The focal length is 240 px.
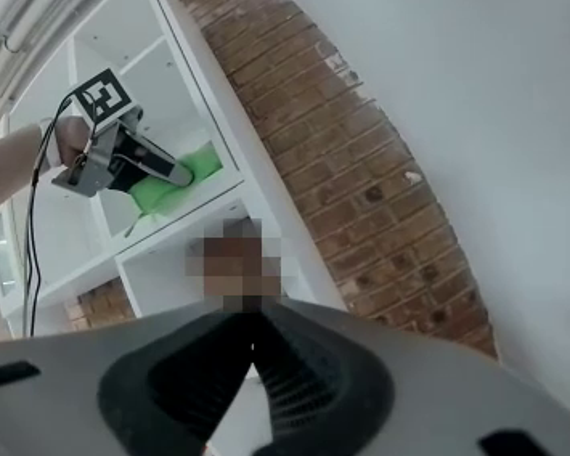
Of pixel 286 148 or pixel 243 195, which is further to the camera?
pixel 286 148

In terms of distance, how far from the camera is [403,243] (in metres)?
0.581

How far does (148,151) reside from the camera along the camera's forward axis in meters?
0.262

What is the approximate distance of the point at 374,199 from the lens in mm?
583

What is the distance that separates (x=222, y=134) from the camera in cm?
32.5

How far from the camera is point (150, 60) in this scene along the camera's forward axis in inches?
14.00

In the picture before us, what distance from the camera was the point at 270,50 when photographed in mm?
595

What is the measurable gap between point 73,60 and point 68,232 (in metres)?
0.555

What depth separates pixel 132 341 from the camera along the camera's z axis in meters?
0.065

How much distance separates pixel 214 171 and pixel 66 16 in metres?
1.432

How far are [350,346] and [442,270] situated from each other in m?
0.621

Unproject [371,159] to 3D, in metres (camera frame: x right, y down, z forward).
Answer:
(0.218, -0.162, 0.575)

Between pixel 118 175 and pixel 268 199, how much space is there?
21.1 cm

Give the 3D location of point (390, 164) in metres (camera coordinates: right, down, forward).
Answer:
(0.264, -0.147, 0.568)

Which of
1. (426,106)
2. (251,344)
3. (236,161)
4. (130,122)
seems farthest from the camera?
(426,106)

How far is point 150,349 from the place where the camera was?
0.206 feet

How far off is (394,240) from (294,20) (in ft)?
2.271

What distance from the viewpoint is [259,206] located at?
1.057 ft

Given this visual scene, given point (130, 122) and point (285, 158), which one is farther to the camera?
point (285, 158)

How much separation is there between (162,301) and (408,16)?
2.102ft

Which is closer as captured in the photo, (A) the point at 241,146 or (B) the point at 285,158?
(A) the point at 241,146

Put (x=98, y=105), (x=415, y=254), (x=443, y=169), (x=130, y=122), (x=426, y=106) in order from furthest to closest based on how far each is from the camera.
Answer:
1. (x=415, y=254)
2. (x=443, y=169)
3. (x=426, y=106)
4. (x=130, y=122)
5. (x=98, y=105)

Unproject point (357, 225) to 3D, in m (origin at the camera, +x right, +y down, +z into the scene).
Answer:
(0.177, -0.003, 0.598)
